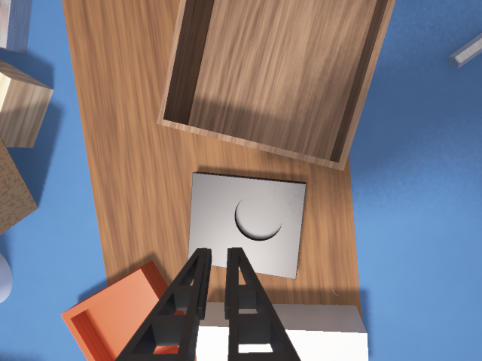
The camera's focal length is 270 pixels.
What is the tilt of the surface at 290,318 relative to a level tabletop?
around 90 degrees
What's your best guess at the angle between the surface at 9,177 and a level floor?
around 90 degrees
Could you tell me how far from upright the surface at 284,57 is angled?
around 90 degrees
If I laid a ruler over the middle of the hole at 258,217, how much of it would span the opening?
around 3.5 centimeters
